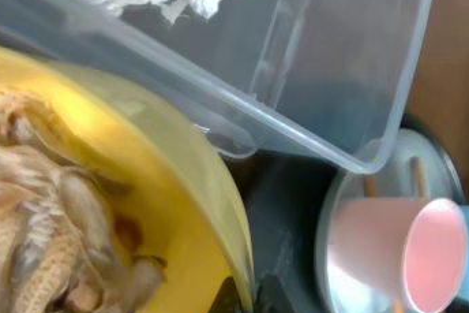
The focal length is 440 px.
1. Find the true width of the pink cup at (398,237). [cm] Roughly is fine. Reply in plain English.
It's about 7 cm across.
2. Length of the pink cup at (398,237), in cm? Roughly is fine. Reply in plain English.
I make the pink cup at (398,237) about 10 cm.
